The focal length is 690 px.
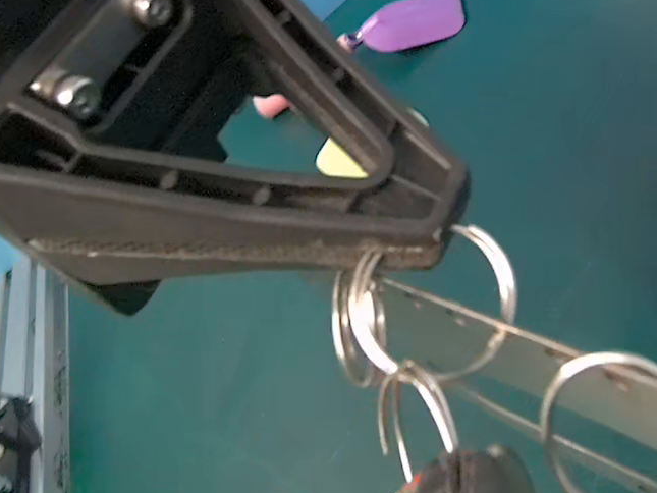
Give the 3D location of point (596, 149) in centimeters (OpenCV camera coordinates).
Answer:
(15.2, -5.1, 36.7)

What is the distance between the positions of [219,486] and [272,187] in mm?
307

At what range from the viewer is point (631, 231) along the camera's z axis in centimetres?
32.3

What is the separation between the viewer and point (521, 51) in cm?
46.2

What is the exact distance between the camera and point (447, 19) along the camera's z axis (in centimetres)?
53.5

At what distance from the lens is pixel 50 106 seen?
0.131m

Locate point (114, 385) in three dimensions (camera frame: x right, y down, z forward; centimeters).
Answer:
(-13.8, 8.1, 53.1)

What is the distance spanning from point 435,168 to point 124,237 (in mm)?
61

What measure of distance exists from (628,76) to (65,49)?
0.344 metres

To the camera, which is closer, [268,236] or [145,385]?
[268,236]

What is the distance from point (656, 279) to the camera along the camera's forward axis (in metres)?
0.301

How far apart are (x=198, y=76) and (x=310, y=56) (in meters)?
0.024

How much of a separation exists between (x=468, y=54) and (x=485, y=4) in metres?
0.059

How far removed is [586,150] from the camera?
370 mm

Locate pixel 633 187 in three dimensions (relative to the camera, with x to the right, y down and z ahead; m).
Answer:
(0.158, -0.028, 0.335)

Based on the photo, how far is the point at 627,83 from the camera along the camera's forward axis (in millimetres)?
378

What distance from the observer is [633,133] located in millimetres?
355

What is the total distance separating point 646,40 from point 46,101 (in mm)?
367

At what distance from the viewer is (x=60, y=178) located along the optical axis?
13.4 cm
